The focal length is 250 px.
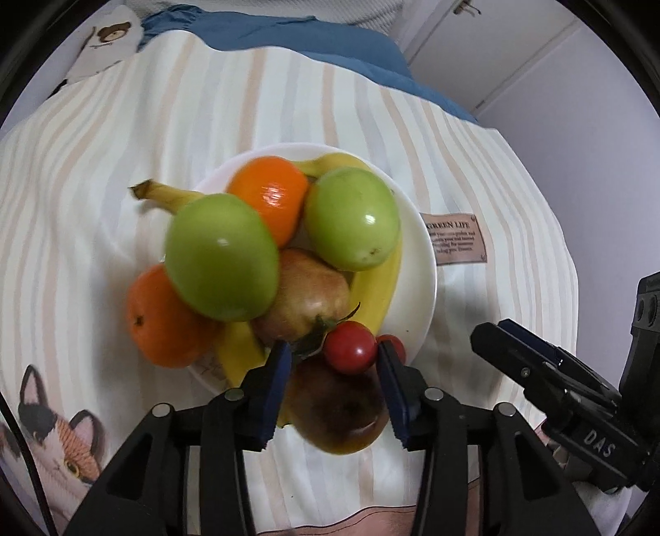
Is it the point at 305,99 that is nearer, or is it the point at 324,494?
the point at 324,494

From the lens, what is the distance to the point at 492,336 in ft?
0.349

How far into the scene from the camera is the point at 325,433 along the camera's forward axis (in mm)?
106

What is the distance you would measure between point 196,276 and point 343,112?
0.706ft

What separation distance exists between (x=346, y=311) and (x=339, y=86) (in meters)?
0.234

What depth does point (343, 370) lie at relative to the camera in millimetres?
110

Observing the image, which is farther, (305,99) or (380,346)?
(305,99)

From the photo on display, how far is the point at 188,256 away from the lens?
8.3cm

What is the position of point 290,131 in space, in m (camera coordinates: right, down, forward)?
(-0.035, -0.129, 0.192)

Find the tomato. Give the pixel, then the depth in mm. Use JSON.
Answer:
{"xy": [350, 347], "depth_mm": 105}

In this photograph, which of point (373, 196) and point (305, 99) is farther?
point (305, 99)

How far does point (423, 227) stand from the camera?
18.0 centimetres

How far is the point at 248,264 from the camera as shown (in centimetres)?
9.5

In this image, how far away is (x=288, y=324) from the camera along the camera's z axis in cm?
12.4

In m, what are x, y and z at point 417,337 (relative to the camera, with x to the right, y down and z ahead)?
(0.063, 0.041, 0.173)

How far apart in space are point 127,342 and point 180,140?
0.149m

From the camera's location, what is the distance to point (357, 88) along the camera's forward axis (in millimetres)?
219

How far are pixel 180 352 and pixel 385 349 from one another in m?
0.101

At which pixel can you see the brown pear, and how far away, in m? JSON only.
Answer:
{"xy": [338, 412], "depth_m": 0.107}
